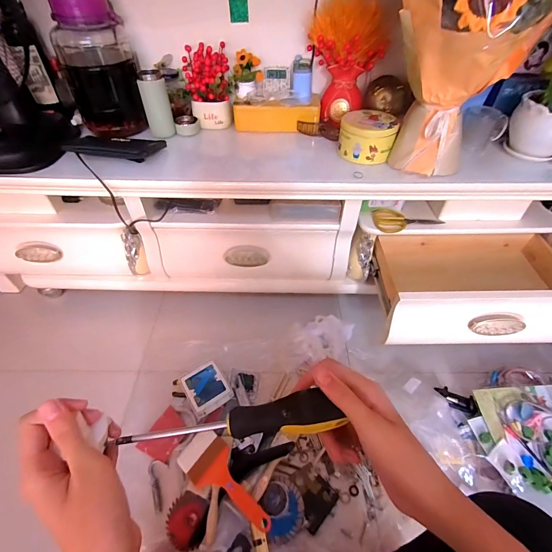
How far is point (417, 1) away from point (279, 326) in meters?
0.762

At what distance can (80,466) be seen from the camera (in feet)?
0.739

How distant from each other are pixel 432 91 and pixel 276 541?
0.947 metres

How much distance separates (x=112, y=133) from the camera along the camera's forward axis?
81.3cm

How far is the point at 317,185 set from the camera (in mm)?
766

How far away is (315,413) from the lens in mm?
251

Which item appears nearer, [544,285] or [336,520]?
[336,520]

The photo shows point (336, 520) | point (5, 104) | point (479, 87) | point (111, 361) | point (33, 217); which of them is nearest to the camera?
point (479, 87)

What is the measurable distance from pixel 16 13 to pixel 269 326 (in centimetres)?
97.4

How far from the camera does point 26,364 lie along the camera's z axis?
933 millimetres

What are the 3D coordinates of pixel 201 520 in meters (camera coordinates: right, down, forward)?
(-0.154, 0.508, 0.641)

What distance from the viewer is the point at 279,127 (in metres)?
0.850

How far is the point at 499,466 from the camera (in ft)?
2.230

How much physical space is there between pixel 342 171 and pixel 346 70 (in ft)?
0.801

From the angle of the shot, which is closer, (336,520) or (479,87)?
(479,87)

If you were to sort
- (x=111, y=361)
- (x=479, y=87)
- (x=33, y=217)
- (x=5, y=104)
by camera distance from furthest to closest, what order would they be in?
(x=111, y=361) → (x=33, y=217) → (x=5, y=104) → (x=479, y=87)

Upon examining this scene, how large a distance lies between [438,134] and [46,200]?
3.122 feet

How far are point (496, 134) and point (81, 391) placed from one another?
128.0 cm

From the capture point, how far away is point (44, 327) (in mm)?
987

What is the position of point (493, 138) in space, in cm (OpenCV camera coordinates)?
(54.6, -34.4, 77.6)

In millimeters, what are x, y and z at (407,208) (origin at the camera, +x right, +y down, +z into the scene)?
(364, -187, 855)

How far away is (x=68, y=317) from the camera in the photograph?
100.1 cm

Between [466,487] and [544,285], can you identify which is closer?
[466,487]
